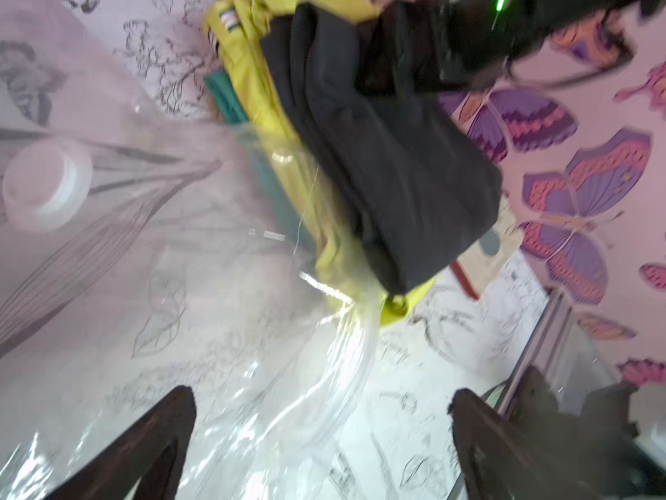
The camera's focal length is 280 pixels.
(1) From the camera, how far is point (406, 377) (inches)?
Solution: 13.1 in
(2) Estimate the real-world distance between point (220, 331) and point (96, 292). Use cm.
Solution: 9.8 cm
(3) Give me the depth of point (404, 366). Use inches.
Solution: 13.2 in
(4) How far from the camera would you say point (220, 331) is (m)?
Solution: 0.250 m
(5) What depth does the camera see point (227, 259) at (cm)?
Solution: 27.1 cm
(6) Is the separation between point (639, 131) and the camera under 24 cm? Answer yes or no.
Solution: no
